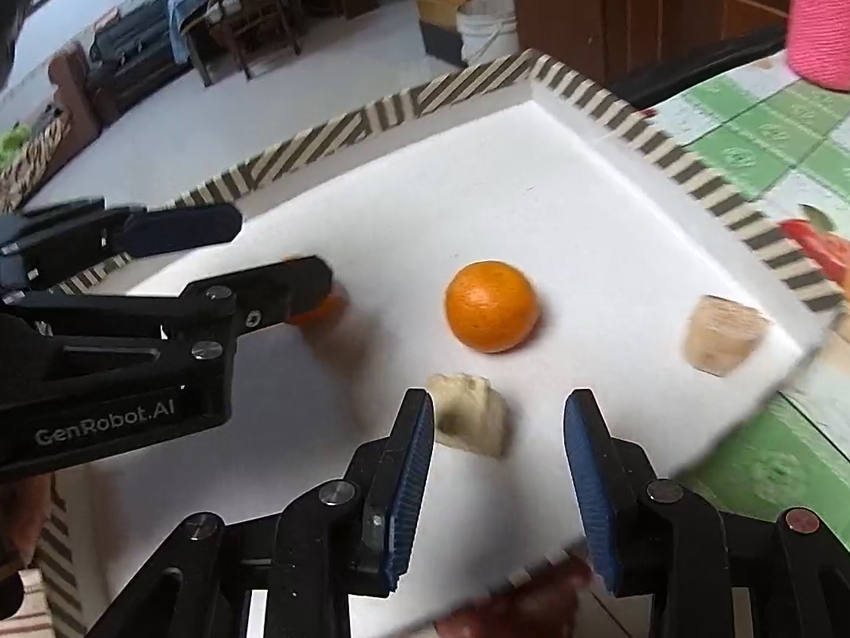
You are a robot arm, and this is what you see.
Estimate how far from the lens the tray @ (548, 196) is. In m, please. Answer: 0.229 metres or so.
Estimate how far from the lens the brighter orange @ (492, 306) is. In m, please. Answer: 0.162 metres or so.
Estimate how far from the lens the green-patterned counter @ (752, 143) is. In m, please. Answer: 0.259 metres or so.
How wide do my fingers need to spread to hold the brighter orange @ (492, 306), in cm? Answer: 3.6 centimetres, roughly.
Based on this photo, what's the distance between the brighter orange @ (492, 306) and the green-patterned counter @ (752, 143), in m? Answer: Close to 0.220 metres.
